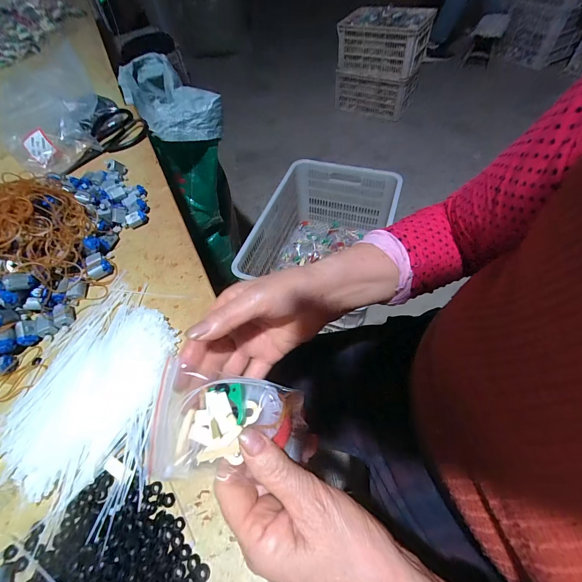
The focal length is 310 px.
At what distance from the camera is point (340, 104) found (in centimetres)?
185.6

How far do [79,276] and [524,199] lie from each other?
1.544 feet

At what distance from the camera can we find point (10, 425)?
0.298 m

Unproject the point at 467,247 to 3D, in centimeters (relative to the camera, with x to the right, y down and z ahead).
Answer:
(18.5, -4.7, 32.9)

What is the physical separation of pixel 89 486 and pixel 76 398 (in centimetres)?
7.8

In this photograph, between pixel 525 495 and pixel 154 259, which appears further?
pixel 154 259

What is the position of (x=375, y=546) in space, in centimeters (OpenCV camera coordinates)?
(4.5, 13.8, 17.6)

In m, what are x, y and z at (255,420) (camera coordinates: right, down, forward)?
(-0.024, 0.087, 0.212)

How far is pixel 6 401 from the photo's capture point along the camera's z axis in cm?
31.5

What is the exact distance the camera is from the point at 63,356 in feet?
1.097

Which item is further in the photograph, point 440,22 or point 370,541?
point 440,22

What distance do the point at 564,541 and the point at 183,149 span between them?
741mm

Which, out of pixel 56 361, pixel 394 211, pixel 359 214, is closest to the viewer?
pixel 56 361

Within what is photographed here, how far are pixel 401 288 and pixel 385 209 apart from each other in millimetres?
1006

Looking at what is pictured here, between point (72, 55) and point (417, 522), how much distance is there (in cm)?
89.8

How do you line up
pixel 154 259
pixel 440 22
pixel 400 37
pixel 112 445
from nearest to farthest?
pixel 112 445, pixel 154 259, pixel 400 37, pixel 440 22

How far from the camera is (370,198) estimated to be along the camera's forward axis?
121.3cm

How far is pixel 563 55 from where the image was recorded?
1.883m

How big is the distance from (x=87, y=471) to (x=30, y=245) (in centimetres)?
27.0

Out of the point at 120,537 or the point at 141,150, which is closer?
the point at 120,537

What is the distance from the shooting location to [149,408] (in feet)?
0.959

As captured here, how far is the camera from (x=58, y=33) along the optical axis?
107.8cm

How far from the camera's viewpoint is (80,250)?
399 mm
